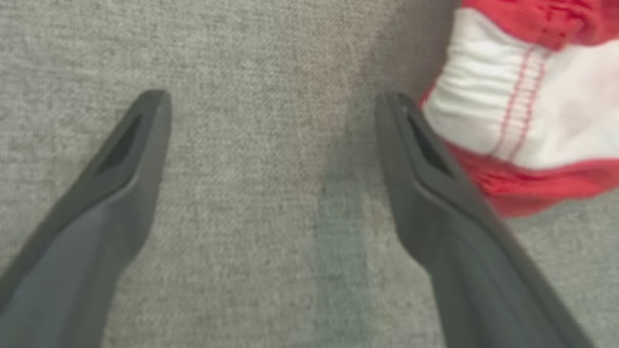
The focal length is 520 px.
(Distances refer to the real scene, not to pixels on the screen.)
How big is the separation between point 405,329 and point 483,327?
40 millimetres

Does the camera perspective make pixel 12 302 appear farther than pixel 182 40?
No

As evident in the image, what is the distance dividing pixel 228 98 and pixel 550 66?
0.232 ft

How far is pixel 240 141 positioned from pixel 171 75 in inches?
0.76

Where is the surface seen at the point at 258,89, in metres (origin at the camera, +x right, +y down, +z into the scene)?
(-0.011, -0.018, 0.108)

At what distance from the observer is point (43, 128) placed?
3.32 inches

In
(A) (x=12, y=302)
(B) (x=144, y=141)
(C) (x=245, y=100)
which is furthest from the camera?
(C) (x=245, y=100)

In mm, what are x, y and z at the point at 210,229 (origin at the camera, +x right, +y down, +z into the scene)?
(-18, 10, 95)

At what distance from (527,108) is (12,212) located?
0.329 feet

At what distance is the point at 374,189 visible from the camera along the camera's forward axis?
0.12 m

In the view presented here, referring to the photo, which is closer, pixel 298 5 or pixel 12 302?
pixel 12 302

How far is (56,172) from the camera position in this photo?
8.4 cm

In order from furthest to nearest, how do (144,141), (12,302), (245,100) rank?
(245,100)
(144,141)
(12,302)

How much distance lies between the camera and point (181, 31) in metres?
0.10

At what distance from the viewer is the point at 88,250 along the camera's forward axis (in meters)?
0.07

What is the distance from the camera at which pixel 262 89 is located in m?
0.11

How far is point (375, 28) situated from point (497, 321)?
0.08 meters

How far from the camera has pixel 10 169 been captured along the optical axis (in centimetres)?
8.0

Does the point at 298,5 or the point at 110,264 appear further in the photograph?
the point at 298,5

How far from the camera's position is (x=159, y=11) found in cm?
10.1

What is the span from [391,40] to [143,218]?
0.08 m

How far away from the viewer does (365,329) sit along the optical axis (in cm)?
10.7

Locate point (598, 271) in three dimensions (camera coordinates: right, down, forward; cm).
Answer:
(7.4, 2.4, 14.5)
